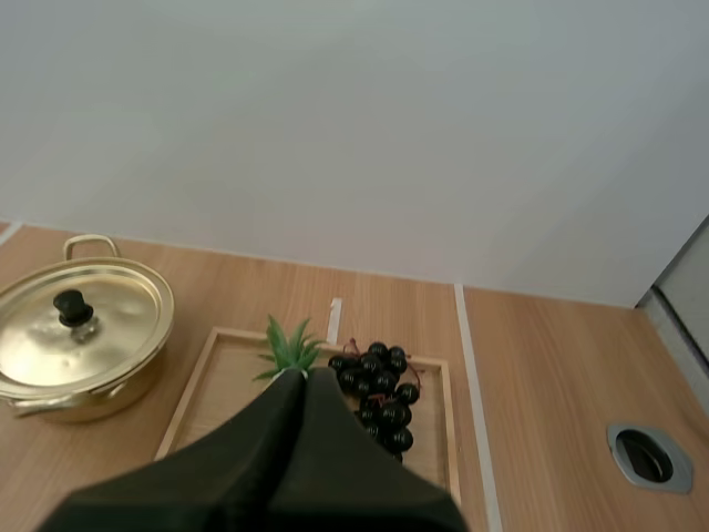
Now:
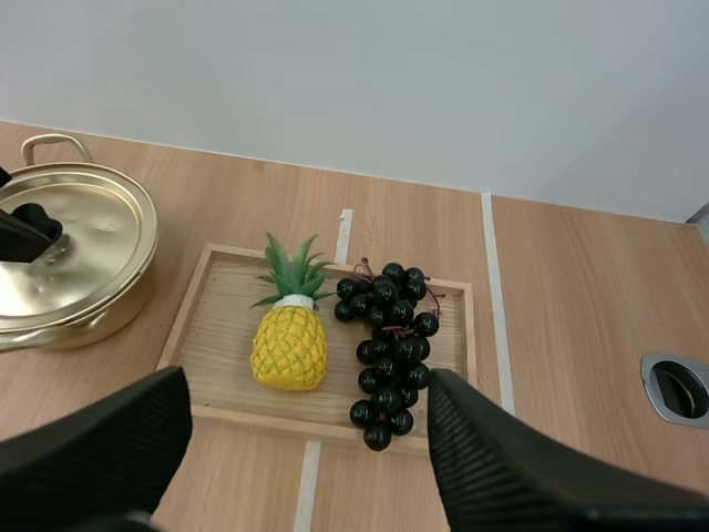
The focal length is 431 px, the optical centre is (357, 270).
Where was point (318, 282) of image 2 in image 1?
[312, 356]
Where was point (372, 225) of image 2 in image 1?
[359, 312]
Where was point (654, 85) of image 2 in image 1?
[582, 195]
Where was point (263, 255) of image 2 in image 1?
[263, 335]
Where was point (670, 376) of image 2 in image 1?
[638, 445]
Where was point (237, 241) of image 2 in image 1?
[239, 326]
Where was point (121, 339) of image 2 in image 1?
[131, 413]
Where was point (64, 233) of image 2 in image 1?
[94, 315]
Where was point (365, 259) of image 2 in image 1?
[353, 340]
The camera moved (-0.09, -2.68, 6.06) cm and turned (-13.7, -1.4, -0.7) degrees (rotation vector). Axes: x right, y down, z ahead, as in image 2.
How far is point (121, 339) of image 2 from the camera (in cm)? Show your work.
Same point in image 1: (131, 413)
Lens distortion: small
Without the rotation = (131, 413) rotated by (13.7, 1.4, 0.7) degrees = (153, 302)
Parallax in y = 302 - 339 = -37 px
Pixels from centre = 302 - 270 = 32 px
Depth = (focal length * move down - pixels from centre * move ahead) / parallax = (431 * (-2.68) - 32 * 6.06) / (-37) = (-1155.08 - 193.92) / (-37) = -1349 / (-37) = 36.5 cm
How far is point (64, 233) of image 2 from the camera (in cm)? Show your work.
Same point in image 1: (94, 315)
Lens distortion: small
Without the rotation = (94, 315) rotated by (13.7, 1.4, 0.7) degrees = (107, 208)
Parallax in x = 107 - 64 = 43 px
Pixels from centre = 107 - 357 = -250 px
Depth = (focal length * move right - pixels from centre * move ahead) / parallax = (431 * (-0.09) - (-250) * 6.06) / 43 = (-38.79 - (-1515)) / 43 = 1476.21 / 43 = 34.3 cm
